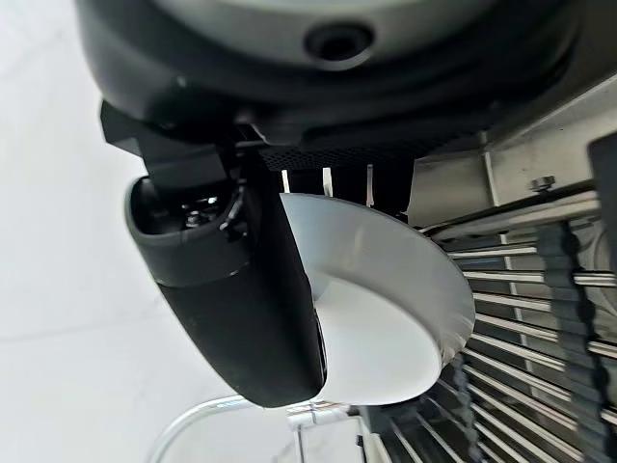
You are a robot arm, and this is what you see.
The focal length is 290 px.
### What's the z-distance of the spot at (19, 90) from the camera? I need it in centimetres.
approx. 46.0 cm

### Report the depth value at the spot at (132, 92). I need it in centimetres.
approx. 4.6 cm

### What's farther from the viewpoint: the spot at (282, 211) or the spot at (117, 442)?
the spot at (117, 442)

### From the camera, how far is the spot at (362, 210)? I need it in centimetres.
approx. 10.5 cm

